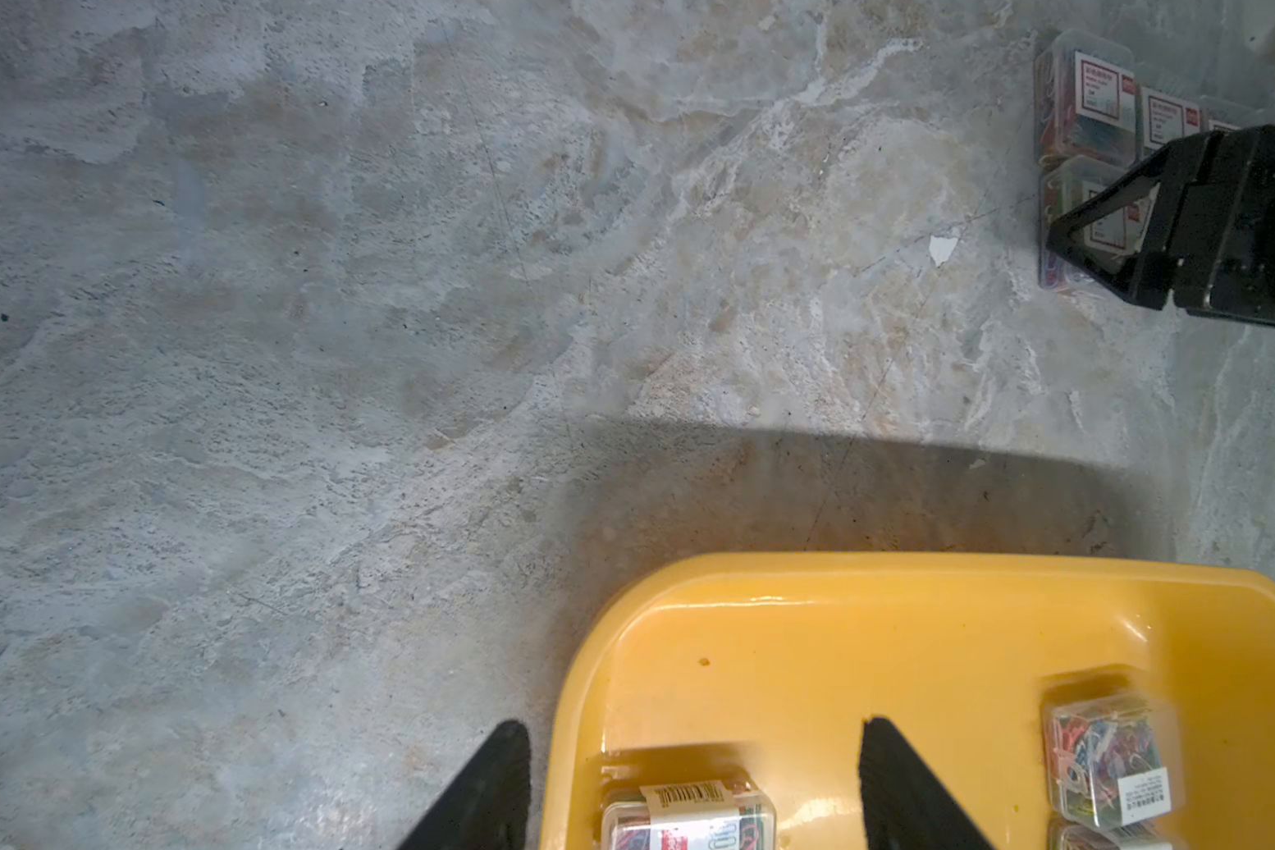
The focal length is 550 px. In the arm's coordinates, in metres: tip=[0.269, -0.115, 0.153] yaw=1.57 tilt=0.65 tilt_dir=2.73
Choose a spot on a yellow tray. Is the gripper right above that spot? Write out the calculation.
Yellow tray: at (743, 654)
Where the gripper would land: (622, 636)
Gap right in the picture ≈ 0.064 m
Gap up in the picture ≈ -0.026 m
Picture right, in the arm's axes = (cos(yaw), sin(yaw)) = (cos(1.57), sin(1.57)) = (0.001, 1.000)
Picture up, in the arm's axes = (-sin(yaw), cos(yaw)) = (-1.000, 0.001)
Move = gap right × picture right + gap up × picture up = 0.064 × (0.001, 1.000) + (-0.026) × (-1.000, 0.001) = (0.026, 0.064) m
Target = tip + move = (0.269, -0.115) + (0.026, 0.064) = (0.295, -0.051) m
Length of the move = √(0.026² + 0.064²) = 0.069 m
Lined up (within 0.02 m)? 0.069 ≥ 0.02, so no
